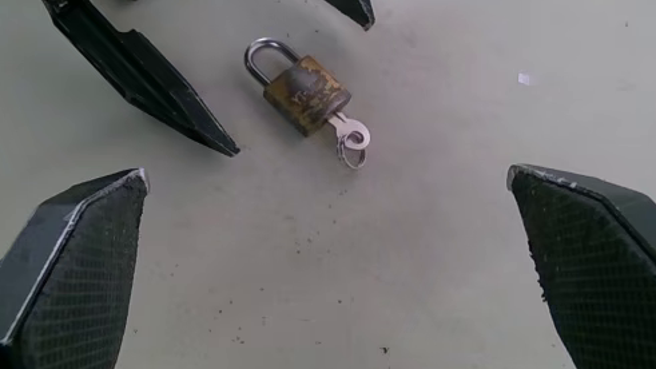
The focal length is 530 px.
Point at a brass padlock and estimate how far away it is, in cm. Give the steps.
Position in the image: (307, 95)
Endpoints: (253, 44), (364, 148)
Size in pixels = √((364 − 253)² + (148 − 44)²) = 152 px
Physical size ≈ 6.2 cm
Depth = focal length × physical size / size in pixels = 530 × 6.2 / 152 = 21.6 cm
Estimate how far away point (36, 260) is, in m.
0.07
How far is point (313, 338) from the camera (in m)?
0.17
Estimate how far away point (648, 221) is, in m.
0.07
